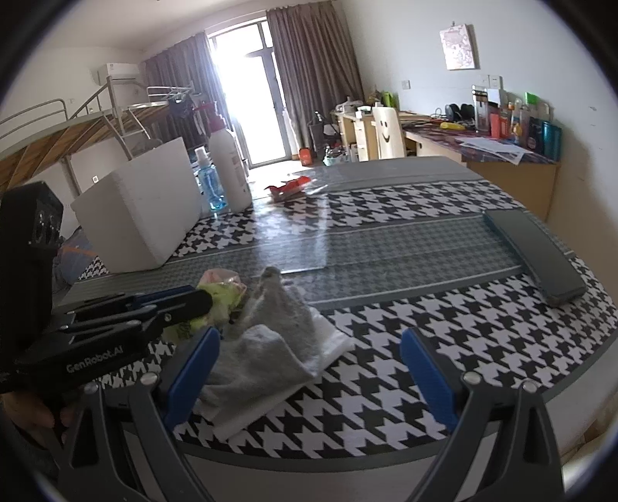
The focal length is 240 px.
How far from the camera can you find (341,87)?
2.817 metres

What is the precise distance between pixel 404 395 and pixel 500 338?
0.290ft

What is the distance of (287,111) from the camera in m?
3.046

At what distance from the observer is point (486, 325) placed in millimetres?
140

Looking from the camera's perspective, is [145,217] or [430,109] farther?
[430,109]

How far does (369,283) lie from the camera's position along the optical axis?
20.4cm

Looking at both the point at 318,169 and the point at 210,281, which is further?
the point at 318,169

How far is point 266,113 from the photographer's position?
3.193 metres

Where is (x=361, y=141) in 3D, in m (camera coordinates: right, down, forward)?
(0.419, -0.982, 1.693)

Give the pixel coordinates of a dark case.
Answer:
[537,255]

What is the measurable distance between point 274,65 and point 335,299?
3.997 metres

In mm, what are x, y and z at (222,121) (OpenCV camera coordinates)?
(-141, -229, 314)

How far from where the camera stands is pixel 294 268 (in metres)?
0.239

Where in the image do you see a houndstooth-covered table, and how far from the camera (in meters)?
(444,320), 0.156 meters

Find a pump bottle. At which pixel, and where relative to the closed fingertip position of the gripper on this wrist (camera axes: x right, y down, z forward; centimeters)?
(228, 170), offset (-13.2, -18.6, 21.6)

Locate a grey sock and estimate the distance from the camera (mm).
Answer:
(266,348), 133 mm

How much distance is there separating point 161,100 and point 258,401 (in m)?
3.099

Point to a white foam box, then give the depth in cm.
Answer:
(143, 208), 26.1 cm

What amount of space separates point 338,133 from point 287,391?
3.157 metres

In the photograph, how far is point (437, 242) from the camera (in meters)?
0.228

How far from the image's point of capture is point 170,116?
2.828m

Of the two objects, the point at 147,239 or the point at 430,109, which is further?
the point at 430,109
